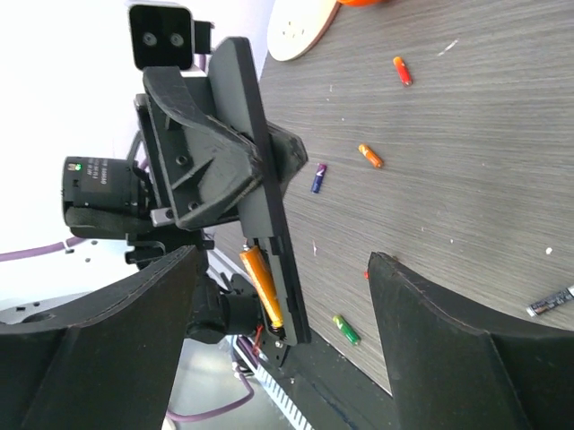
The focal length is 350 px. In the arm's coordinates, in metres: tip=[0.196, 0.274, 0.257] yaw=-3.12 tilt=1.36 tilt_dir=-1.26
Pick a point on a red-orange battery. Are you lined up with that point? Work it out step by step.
Red-orange battery: pixel (401, 67)
Going straight down, the gripper lands at: (519, 297)
Gap right in the picture ≈ -0.068 m
Gap up in the picture ≈ 0.273 m
Picture right, in the arm's axes = (cos(yaw), sin(yaw)) = (cos(-3.12), sin(-3.12)) = (-1.000, -0.022)
Picture up, in the arm's axes = (-sin(yaw), cos(yaw)) = (0.022, -1.000)
Move = gap right · picture right + gap up · picture up = -0.068 · (-1.000, -0.022) + 0.273 · (0.022, -1.000) = (0.074, -0.272) m
Goal = tip + move = (0.196, 0.274) + (0.074, -0.272) = (0.270, 0.002) m
Length of the move = √(0.074² + (-0.272)²) = 0.282 m
Lined up (within 0.02 m)? 0.282 ≥ 0.02, so no
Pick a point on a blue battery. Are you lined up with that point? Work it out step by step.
Blue battery: pixel (321, 169)
Going straight down, the gripper lands at: (519, 297)
Gap right in the picture ≈ -0.218 m
Gap up in the picture ≈ 0.197 m
Picture right, in the arm's axes = (cos(yaw), sin(yaw)) = (cos(-3.12), sin(-3.12)) = (-1.000, -0.022)
Picture up, in the arm's axes = (-sin(yaw), cos(yaw)) = (0.022, -1.000)
Move = gap right · picture right + gap up · picture up = -0.218 · (-1.000, -0.022) + 0.197 · (0.022, -1.000) = (0.222, -0.192) m
Goal = tip + move = (0.196, 0.274) + (0.222, -0.192) = (0.418, 0.082) m
Length of the move = √(0.222² + (-0.192)²) = 0.294 m
Lined up (within 0.02 m)? 0.294 ≥ 0.02, so no
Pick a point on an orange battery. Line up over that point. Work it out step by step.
Orange battery: pixel (373, 159)
Going straight down, the gripper lands at: (519, 297)
Gap right in the picture ≈ -0.123 m
Gap up in the picture ≈ 0.175 m
Picture right, in the arm's axes = (cos(yaw), sin(yaw)) = (cos(-3.12), sin(-3.12)) = (-1.000, -0.022)
Picture up, in the arm's axes = (-sin(yaw), cos(yaw)) = (0.022, -1.000)
Move = gap right · picture right + gap up · picture up = -0.123 · (-1.000, -0.022) + 0.175 · (0.022, -1.000) = (0.127, -0.172) m
Goal = tip + move = (0.196, 0.274) + (0.127, -0.172) = (0.323, 0.102) m
Length of the move = √(0.127² + (-0.172)²) = 0.214 m
Lined up to begin with (within 0.02 m)? 0.214 ≥ 0.02, so no
